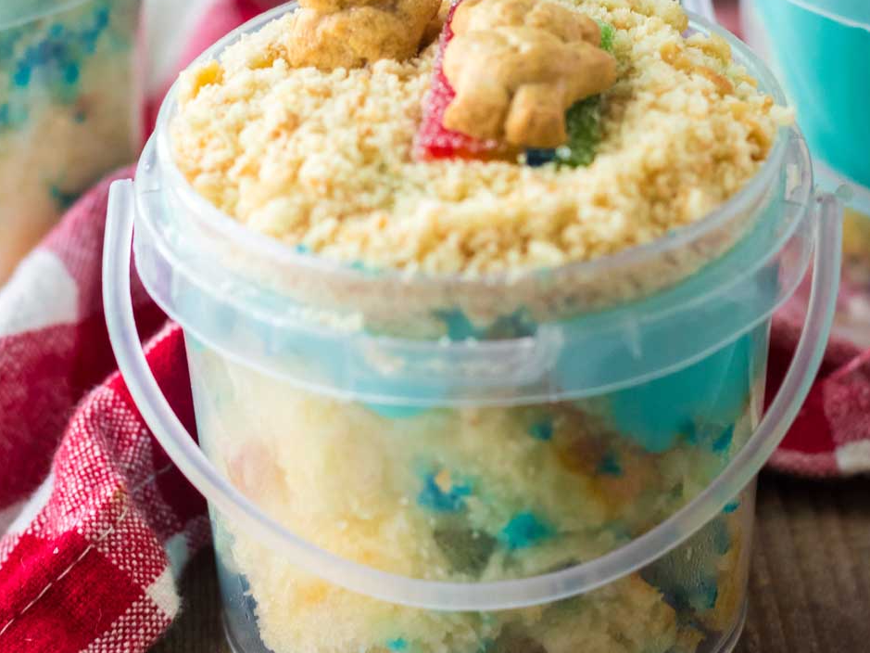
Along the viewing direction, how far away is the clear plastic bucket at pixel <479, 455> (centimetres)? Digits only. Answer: 36.9
